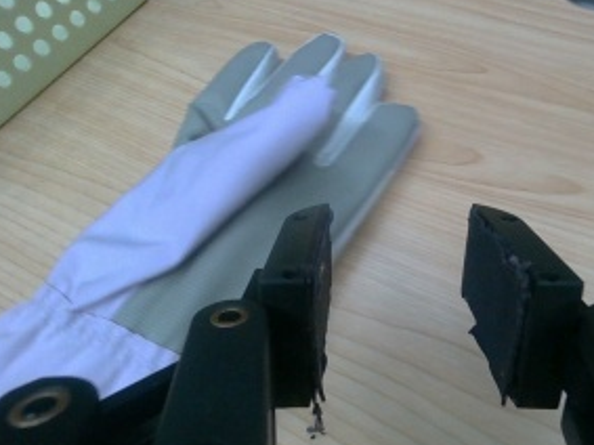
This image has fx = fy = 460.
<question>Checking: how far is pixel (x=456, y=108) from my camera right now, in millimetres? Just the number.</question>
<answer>242</answer>
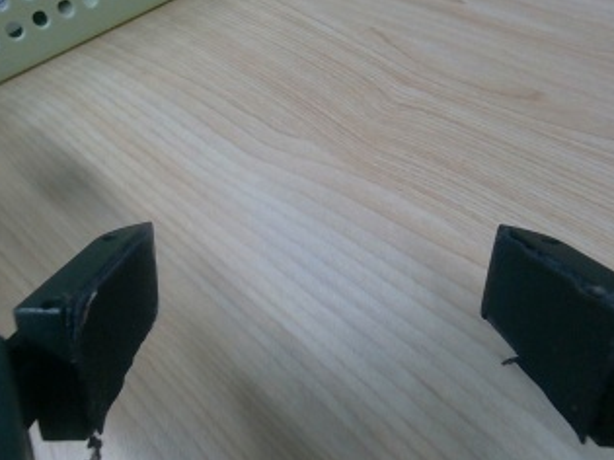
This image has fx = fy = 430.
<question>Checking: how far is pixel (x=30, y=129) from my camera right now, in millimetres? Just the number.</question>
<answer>197</answer>
